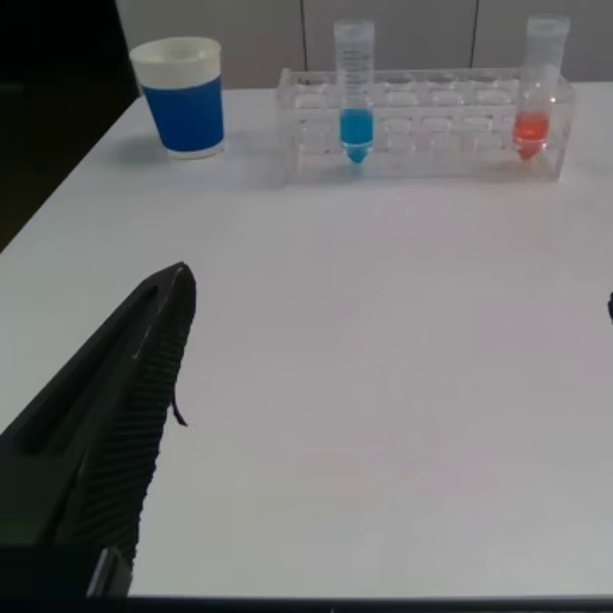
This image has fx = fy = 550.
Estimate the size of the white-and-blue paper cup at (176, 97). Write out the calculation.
Physical size: about 10.8 cm
Endpoints: (175, 38), (178, 157)
Size in pixels = sqrt((178 - 175)^2 + (157 - 38)^2) = 119 px
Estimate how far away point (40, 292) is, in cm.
36.8
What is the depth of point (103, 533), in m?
0.07
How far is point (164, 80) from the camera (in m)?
0.46
